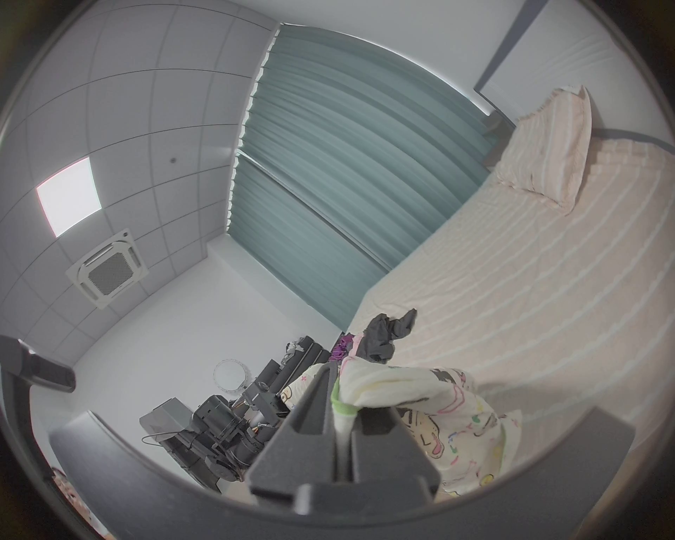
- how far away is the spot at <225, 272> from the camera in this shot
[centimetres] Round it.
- Estimated at 296cm.
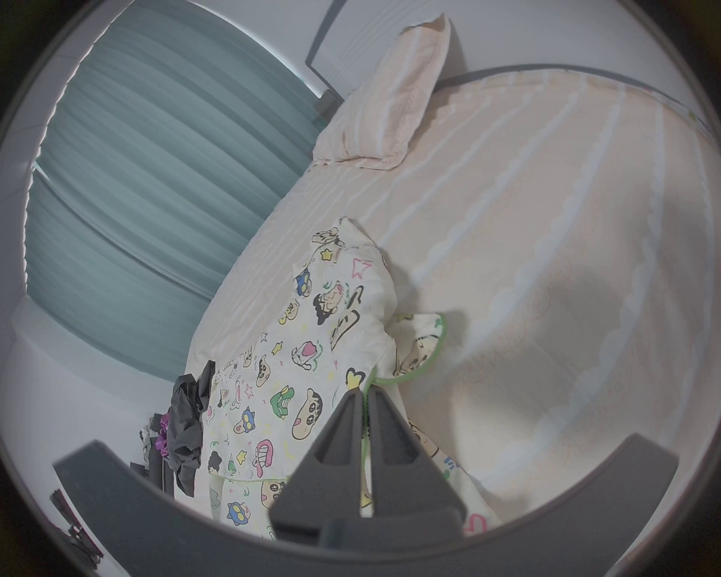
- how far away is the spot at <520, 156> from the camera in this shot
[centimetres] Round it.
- Estimated at 15cm.
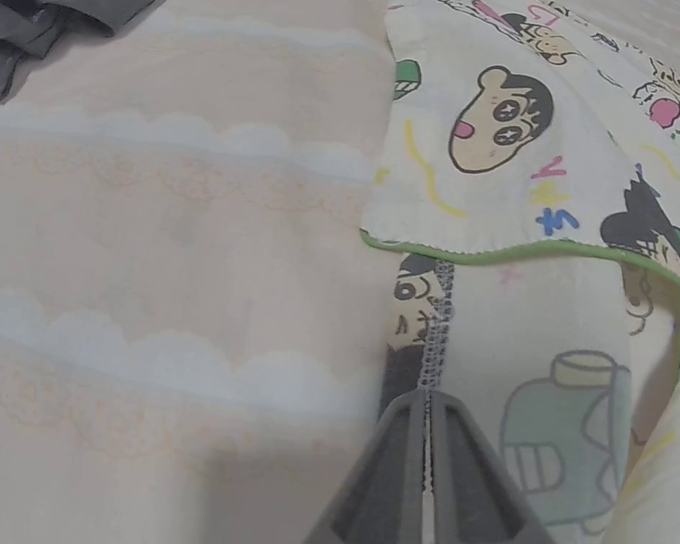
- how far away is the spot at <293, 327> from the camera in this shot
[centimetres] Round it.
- Estimated at 11cm.
